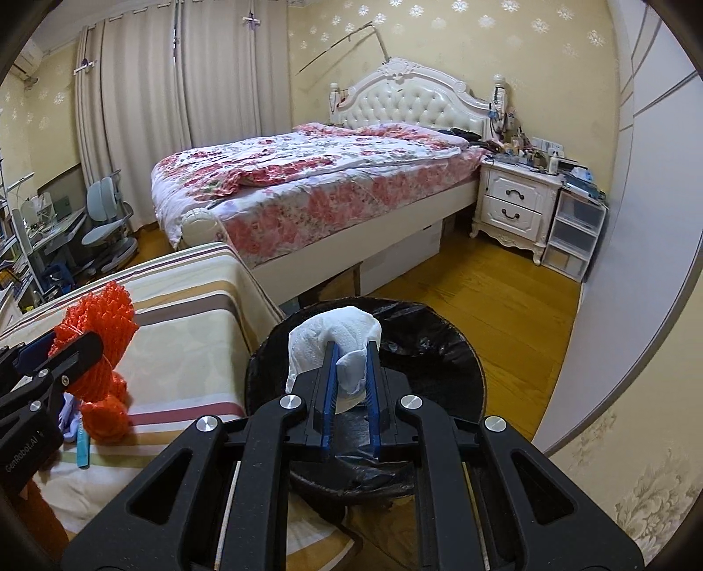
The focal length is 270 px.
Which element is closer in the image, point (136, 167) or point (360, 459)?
point (360, 459)

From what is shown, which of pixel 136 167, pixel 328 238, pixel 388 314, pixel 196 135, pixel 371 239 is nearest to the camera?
pixel 388 314

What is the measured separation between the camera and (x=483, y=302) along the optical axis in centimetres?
120.1

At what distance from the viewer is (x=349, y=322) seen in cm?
12.7

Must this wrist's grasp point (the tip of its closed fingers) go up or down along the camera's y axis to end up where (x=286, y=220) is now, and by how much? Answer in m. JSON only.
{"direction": "up", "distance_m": 0.220}

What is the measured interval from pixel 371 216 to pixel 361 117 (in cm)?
191.4

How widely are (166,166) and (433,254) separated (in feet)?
6.100

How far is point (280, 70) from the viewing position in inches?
93.66

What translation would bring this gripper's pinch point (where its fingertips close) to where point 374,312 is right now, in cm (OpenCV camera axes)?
(3.0, 0.3, 25.3)

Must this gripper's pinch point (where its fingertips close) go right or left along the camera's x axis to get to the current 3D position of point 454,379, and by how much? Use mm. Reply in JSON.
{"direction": "right", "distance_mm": 123}

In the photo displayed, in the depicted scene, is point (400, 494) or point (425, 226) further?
point (425, 226)

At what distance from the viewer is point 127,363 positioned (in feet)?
0.661

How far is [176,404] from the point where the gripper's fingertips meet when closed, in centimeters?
16.8

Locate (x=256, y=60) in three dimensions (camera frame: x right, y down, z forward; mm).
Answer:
(-1070, -2505, 2121)

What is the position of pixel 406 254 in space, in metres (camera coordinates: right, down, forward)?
(0.271, -0.146, 1.346)

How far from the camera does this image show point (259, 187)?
71.7 centimetres

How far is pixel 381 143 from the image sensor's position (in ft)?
4.249

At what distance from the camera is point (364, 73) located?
6.947 ft

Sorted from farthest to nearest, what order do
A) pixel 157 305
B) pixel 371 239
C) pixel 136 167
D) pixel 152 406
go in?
1. pixel 136 167
2. pixel 371 239
3. pixel 157 305
4. pixel 152 406

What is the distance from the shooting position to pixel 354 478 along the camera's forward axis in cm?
25.3

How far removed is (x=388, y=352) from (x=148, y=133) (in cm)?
293.3

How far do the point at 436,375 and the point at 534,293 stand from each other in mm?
1252

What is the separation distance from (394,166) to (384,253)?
0.394 metres

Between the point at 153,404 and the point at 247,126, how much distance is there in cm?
313.6

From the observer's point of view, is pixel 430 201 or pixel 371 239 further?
pixel 430 201

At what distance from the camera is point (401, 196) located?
42.06 inches

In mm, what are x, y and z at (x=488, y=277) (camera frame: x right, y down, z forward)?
(752, -36, 1365)
